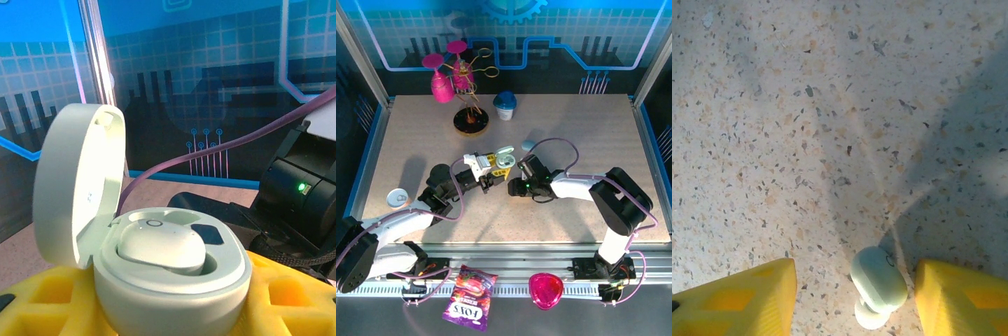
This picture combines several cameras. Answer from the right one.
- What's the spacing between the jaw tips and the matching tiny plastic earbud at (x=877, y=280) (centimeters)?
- The gap is 0.9 cm.
